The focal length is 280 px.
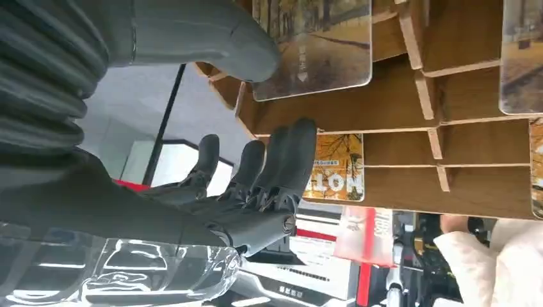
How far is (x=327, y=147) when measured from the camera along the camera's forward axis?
6.64 inches

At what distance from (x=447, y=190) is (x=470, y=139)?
0.032 m

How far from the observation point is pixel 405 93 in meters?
0.131

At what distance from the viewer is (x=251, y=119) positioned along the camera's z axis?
181 mm

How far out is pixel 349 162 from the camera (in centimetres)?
16.0

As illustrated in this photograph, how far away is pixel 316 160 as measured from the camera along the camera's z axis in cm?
17.3

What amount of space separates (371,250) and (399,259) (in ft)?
6.126

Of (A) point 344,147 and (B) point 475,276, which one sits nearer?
(A) point 344,147

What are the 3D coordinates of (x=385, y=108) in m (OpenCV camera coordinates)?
(0.055, -0.023, 0.135)

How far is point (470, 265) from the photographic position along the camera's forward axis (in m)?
0.708

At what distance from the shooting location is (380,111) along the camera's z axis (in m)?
0.136

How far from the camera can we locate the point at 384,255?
38.6 centimetres

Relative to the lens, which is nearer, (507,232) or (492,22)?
(492,22)

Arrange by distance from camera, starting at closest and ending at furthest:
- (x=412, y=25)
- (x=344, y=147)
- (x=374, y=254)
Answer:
(x=412, y=25), (x=344, y=147), (x=374, y=254)

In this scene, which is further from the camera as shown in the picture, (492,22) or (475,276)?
(475,276)

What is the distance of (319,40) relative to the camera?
0.351 ft

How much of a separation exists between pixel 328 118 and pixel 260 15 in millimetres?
63

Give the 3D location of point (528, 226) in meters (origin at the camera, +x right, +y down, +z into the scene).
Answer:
(0.637, 0.176, 0.682)

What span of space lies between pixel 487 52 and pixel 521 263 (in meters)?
0.831

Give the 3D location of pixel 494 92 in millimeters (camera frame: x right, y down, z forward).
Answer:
(89, -25, 110)

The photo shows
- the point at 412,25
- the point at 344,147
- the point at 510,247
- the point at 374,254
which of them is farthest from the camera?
the point at 510,247

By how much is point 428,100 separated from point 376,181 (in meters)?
0.073

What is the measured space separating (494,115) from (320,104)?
0.262 ft
